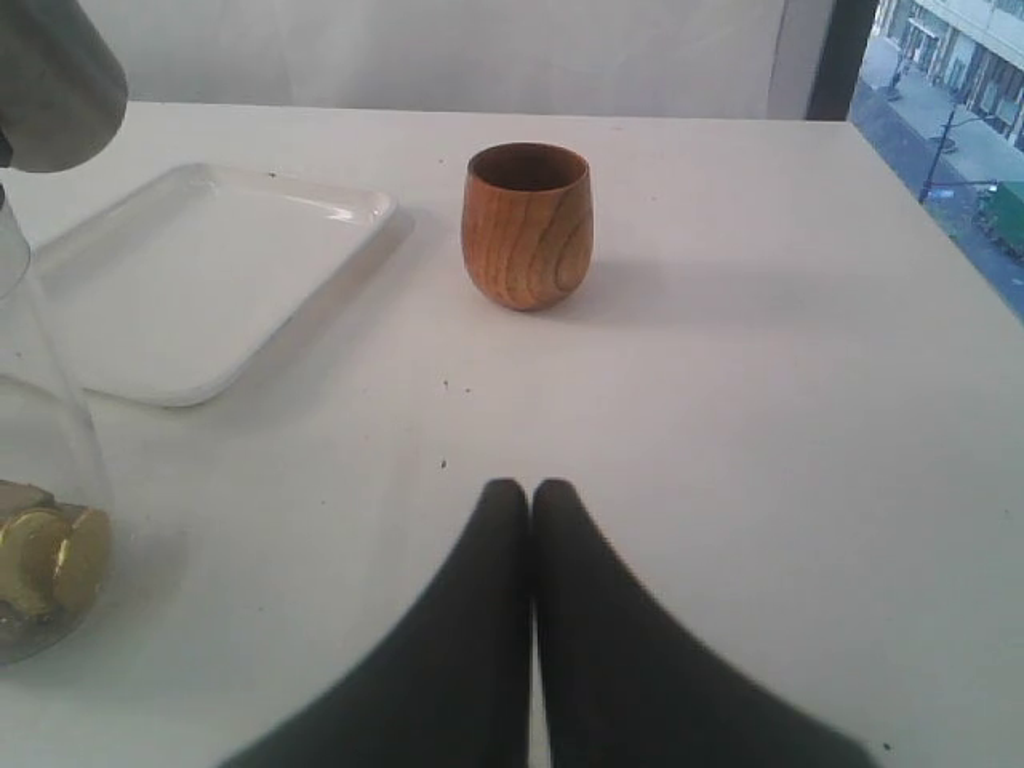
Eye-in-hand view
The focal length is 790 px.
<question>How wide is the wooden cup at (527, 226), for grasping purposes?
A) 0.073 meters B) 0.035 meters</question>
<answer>A)</answer>
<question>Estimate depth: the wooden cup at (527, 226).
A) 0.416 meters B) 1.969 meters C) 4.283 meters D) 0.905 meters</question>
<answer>A)</answer>
